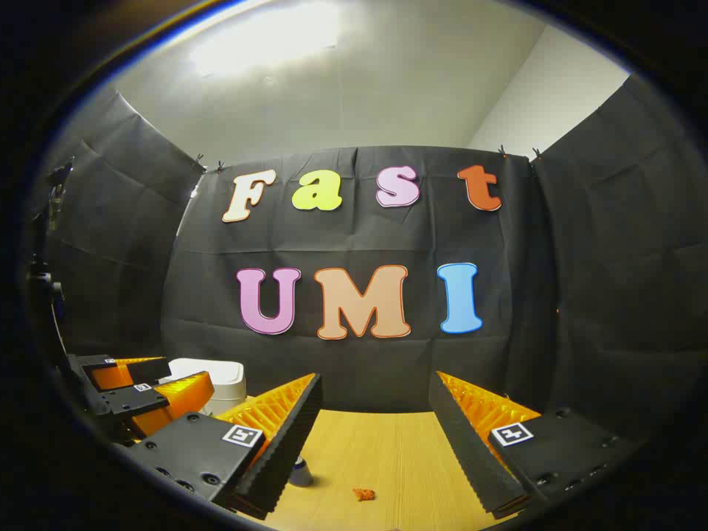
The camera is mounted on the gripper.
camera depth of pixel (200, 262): 113.7cm
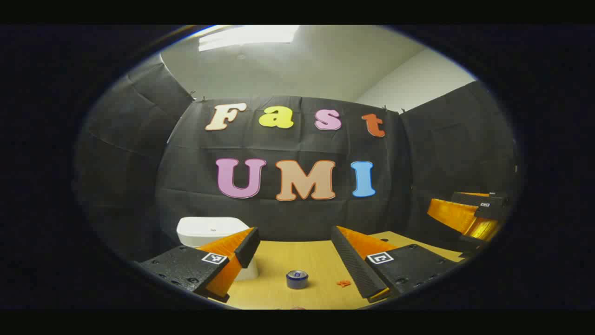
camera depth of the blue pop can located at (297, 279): 23.1cm
